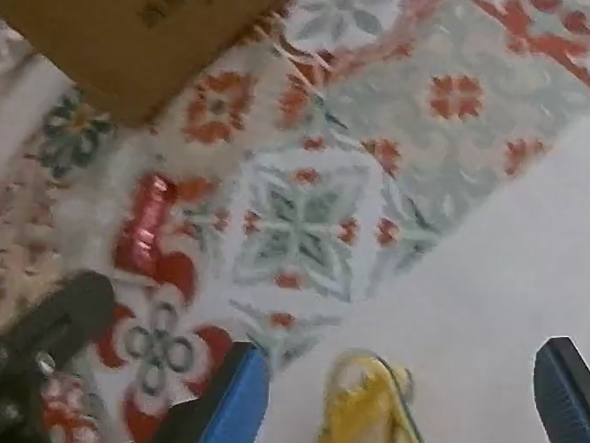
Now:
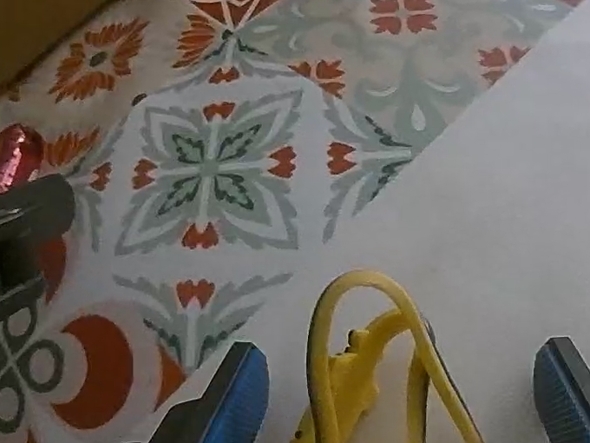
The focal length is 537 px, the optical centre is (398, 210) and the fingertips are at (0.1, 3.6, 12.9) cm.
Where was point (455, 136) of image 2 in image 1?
[471, 229]
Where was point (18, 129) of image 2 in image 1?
[156, 177]
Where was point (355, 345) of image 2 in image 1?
[365, 384]
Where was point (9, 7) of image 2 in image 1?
[139, 65]
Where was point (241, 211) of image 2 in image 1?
[316, 265]
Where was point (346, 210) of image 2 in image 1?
[385, 277]
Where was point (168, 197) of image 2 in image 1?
[268, 245]
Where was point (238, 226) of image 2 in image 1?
[313, 277]
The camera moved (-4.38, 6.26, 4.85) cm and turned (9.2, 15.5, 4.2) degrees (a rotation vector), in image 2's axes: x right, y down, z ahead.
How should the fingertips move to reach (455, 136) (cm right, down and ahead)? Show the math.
In image 1: (471, 229)
Lens distortion: small
With the camera's turn undone = (471, 229) rotated by (-9.2, -15.5, -4.2) degrees = (329, 317)
Parallax in y = 317 − 136 = 181 px
Pixels from centre = 317 − 210 = 107 px
Depth = (focal length × move down − pixels from centre × move ahead) ÷ parallax = (537 × 6.26 − 107 × 4.85) ÷ 181 = (3361.62 − 518.95) ÷ 181 = 2842.67 ÷ 181 = 15.7 cm
Right of the camera = (x − centre x) × depth ÷ focal length = (455 − 398) × 15.7 ÷ 537 = 1.7 cm
Down from the camera = (y − centre y) × depth ÷ focal length = (136 − 210) × 15.7 ÷ 537 = -2.2 cm
Offset = (right, down, depth) − fingertips = (1.7, -2.2, 15.7) − (0.1, 3.6, 12.9) = (1.6, -5.8, 2.8) cm
Between the fingers? no
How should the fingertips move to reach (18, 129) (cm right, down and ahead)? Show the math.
In image 1: (156, 177)
Lens distortion: too large to triangulate
Depth ≈ 16.2 cm
Right of the camera ≈ -14.2 cm
Down from the camera ≈ -3.0 cm
Offset = (right, down, depth) − fingertips = (-14.2, -3.0, 16.2) − (0.1, 3.6, 12.9) = (-14.3, -6.6, 3.3) cm
Between the fingers? no
